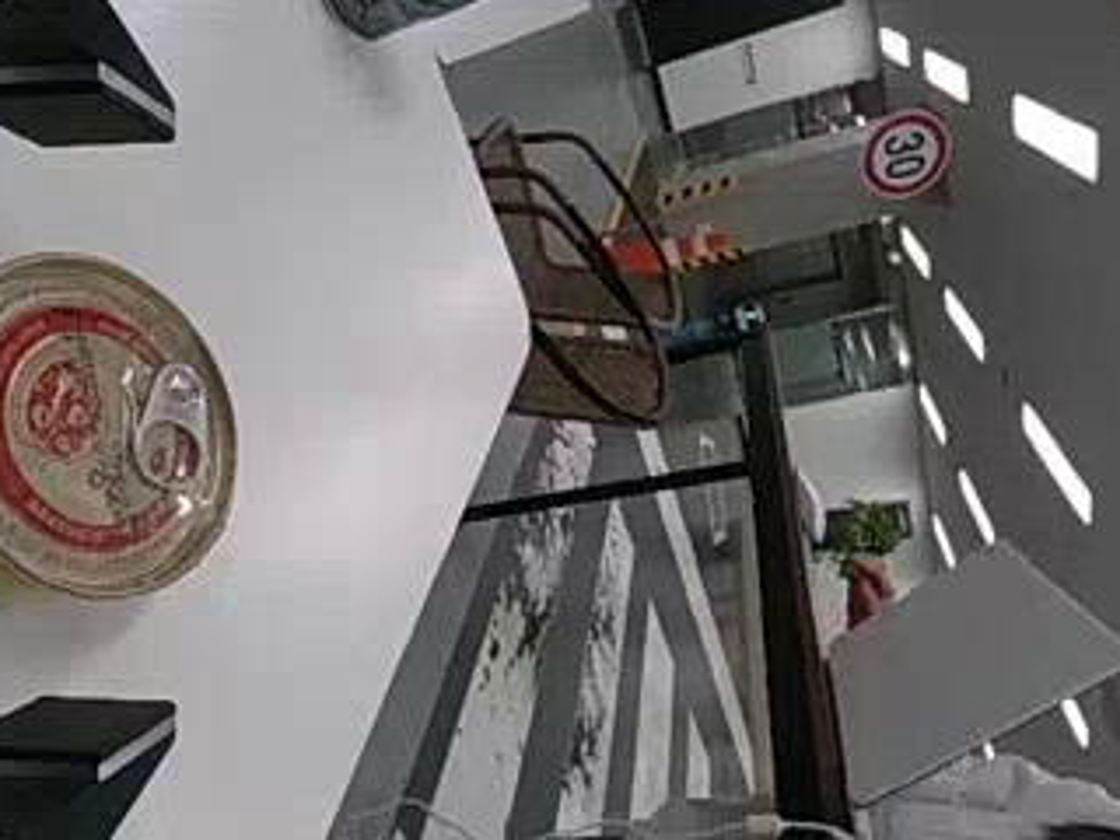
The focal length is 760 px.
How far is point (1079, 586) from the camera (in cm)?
561.5
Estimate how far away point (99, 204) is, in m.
0.213
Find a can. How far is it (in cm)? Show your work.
Pixel: (71, 407)
Endpoints: (73, 257), (73, 593)
Span in the image = 593 − 257 = 336 px
True span ≈ 7.3 cm
Distance from the camera = focal length × true span ÷ span in the image = 760 × 7.3 ÷ 336 = 16.5 cm
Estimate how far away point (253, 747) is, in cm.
22.8
